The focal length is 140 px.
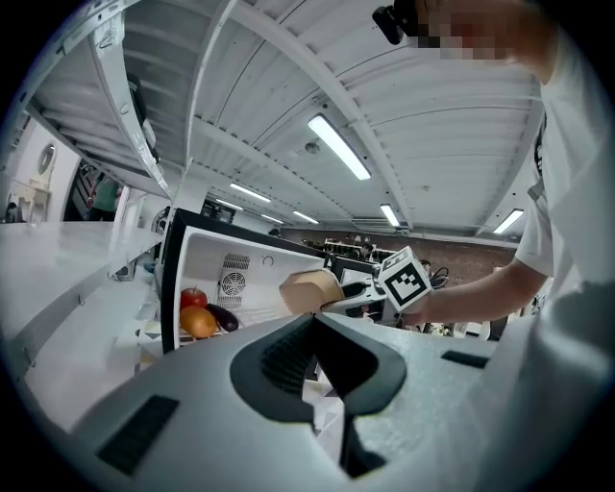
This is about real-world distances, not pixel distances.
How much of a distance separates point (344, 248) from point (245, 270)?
4333 mm

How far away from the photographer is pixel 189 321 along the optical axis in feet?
0.76

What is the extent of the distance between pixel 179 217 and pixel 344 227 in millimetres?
5072

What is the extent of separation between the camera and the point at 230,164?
3151mm

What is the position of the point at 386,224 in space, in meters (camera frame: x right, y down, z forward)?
(2.389, -0.597, 4.148)

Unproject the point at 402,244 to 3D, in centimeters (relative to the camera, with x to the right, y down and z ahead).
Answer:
(290.3, 2.8, 409.1)

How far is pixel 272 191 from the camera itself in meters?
4.11

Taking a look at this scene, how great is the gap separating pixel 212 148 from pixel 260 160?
1.21 meters

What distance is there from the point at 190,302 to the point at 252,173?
153.45 inches

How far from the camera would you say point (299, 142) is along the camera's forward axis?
2.08m

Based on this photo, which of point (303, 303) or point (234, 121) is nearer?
point (303, 303)

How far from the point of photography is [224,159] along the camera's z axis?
2.90 meters

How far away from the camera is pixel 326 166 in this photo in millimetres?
2589

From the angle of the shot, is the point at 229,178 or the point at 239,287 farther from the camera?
the point at 229,178

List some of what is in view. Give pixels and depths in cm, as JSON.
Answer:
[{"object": "red apple", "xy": [193, 298], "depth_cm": 30.3}, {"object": "eggplant", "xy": [222, 316], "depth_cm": 31.8}]

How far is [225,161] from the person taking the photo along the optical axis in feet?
9.98

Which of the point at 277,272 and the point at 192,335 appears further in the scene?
the point at 277,272

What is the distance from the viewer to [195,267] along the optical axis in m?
0.35
